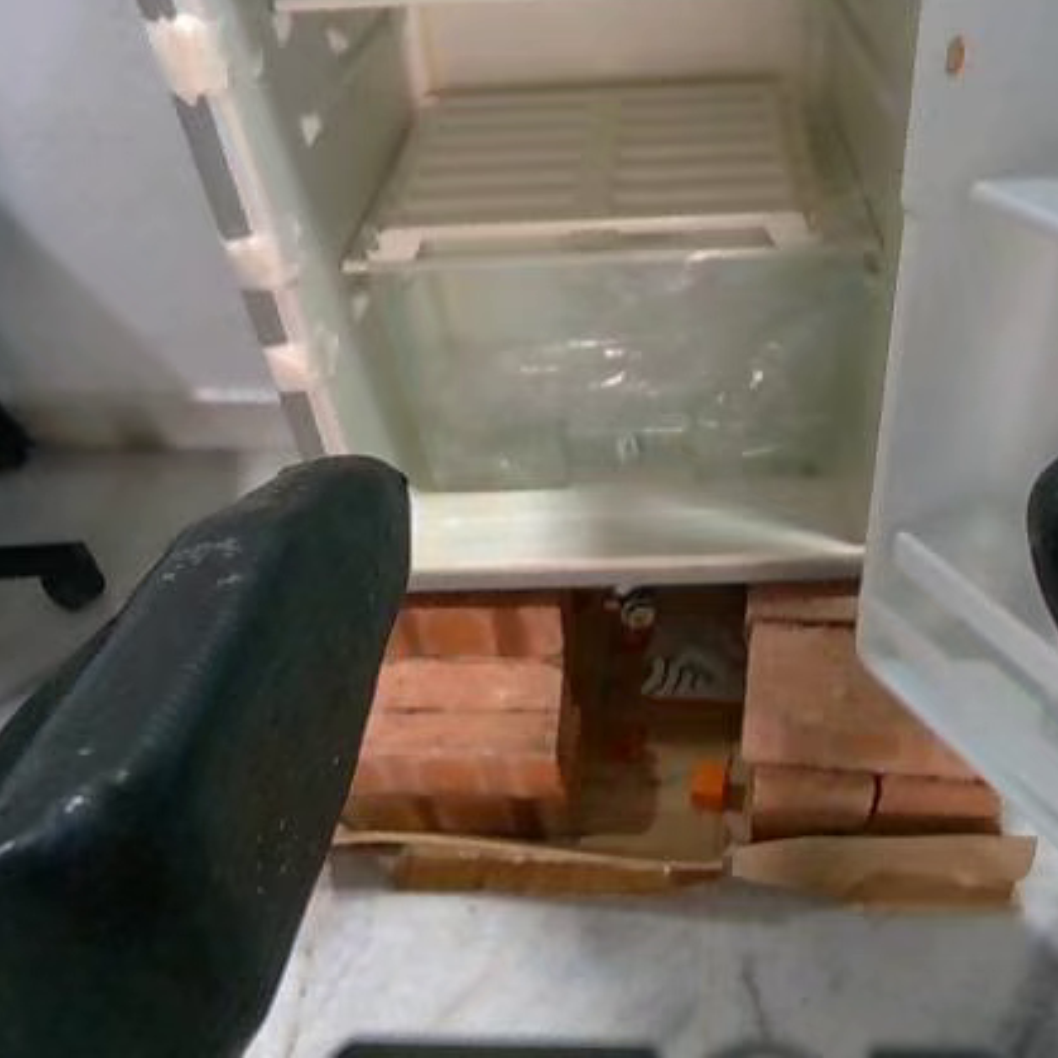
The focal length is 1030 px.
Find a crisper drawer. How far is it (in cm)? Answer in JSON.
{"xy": [556, 364], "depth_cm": 81.0}
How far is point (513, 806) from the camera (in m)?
0.866
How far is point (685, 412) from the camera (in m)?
0.840
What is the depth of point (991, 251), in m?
0.490
